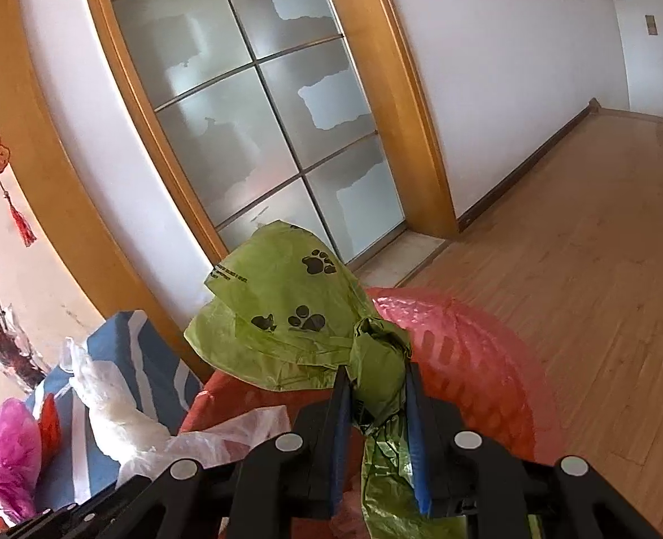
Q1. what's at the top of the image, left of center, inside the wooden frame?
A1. frosted glass door panes

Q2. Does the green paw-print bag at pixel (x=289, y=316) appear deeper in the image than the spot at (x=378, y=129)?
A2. nope

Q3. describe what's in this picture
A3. A black gripper holds a green paw-print bag by its knot over a red plastic-lined bin, with a wood floor and a frosted glass door behind.

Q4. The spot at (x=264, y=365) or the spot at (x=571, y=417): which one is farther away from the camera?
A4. the spot at (x=571, y=417)

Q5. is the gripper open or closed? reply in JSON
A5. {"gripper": "closed"}

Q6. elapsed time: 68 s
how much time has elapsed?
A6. 68 s have elapsed.

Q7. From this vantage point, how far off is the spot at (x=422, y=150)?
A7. around 140.7 cm

